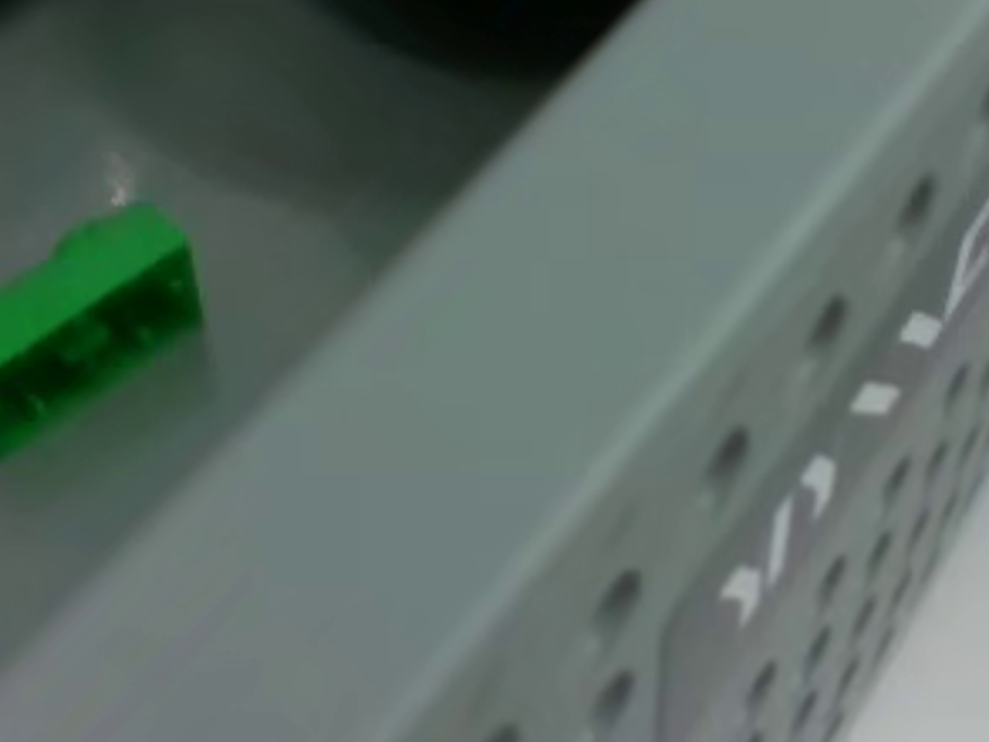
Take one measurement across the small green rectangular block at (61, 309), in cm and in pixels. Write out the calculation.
Actual span ≈ 1.7 cm
Edges: (35, 270), (110, 382)
Span in pixels = √((110 − 35)² + (382 − 270)²) = 135 px
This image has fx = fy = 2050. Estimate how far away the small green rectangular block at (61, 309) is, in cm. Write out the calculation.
Distance from the camera = focal length × actual span / span in pixels = 2050 × 1.7 / 135 = 25.8 cm
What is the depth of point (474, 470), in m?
0.062
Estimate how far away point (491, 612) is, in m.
0.060
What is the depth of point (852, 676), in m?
0.189
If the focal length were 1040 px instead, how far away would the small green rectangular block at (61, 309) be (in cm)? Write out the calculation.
Distance from the camera = focal length × actual span / span in pixels = 1040 × 1.7 / 135 = 13.1 cm
